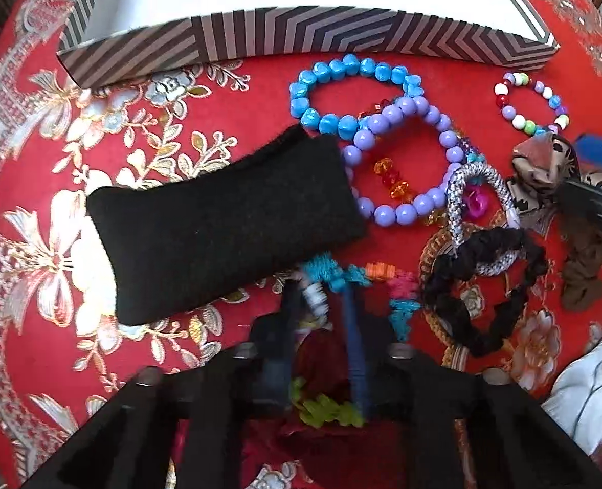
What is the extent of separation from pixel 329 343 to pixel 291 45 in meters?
0.144

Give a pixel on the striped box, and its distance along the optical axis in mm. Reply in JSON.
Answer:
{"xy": [303, 31], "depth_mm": 131}

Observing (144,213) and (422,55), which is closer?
(144,213)

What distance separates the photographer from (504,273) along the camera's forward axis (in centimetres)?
14.2

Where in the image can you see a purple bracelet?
(419, 104)

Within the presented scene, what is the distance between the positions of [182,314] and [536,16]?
313 mm

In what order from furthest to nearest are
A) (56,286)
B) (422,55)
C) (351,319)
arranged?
(422,55), (56,286), (351,319)

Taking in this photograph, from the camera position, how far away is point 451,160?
143mm

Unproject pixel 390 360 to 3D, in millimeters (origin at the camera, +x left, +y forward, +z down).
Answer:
(-23, 78, 31)

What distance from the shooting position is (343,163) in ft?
0.403

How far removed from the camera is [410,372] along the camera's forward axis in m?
0.072

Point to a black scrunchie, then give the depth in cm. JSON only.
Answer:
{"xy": [477, 321], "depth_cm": 13.6}

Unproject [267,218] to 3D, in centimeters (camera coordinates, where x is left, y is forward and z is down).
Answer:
(1.2, 11.0, -0.9)

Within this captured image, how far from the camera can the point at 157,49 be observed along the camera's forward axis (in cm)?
12.3

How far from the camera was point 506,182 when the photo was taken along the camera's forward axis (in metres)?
0.145

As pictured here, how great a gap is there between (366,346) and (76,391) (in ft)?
0.462

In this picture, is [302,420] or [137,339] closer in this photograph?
[302,420]

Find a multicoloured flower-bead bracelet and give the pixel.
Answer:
[375, 276]

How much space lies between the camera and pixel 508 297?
13.9 centimetres

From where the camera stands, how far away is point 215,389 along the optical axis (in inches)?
2.68

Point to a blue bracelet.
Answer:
[350, 67]

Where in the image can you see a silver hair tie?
(470,171)

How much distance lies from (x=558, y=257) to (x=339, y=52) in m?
0.182
